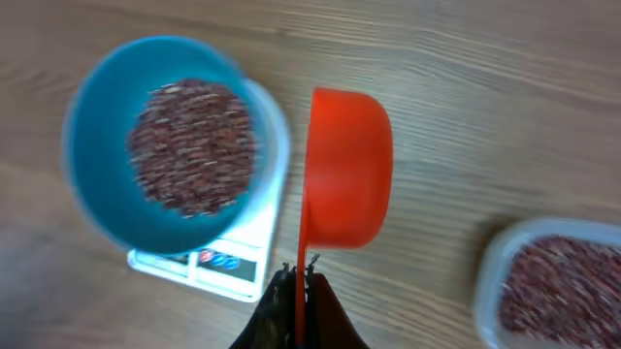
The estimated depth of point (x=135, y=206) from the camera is 11.0 in.
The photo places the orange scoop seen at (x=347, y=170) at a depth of 3.8 in.
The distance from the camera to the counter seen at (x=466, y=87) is 11.5 in.
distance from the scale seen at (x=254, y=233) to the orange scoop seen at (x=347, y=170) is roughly 9.0 in
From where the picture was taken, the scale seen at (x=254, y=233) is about 12.1 in away.
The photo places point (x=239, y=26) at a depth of 13.0 in.
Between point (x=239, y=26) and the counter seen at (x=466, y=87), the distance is 9.3 in.
